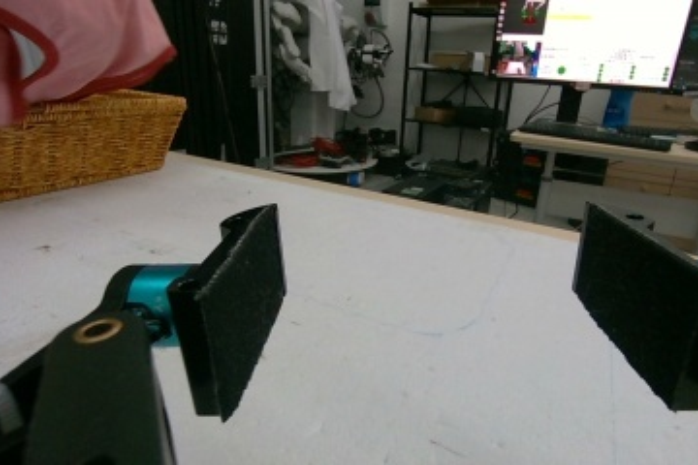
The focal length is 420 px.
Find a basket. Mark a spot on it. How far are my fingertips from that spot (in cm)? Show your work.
Where the fingertips would meet: pixel (422, 264), depth ≈ 11.2 cm
Basket: pixel (97, 140), depth ≈ 43.7 cm
Forward = object depth - fingertip depth = 43.7 - 11.2 = 32.5 cm
Right of the fingertips ≈ -31.3 cm
Down from the fingertips ≈ -10.6 cm
Distance = √(forward² + right² + down²) = √(32.5² + (-31.3)² + (-10.6)²) = 46.3 cm
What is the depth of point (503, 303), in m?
0.263
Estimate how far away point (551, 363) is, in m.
0.211
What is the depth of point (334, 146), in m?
2.475
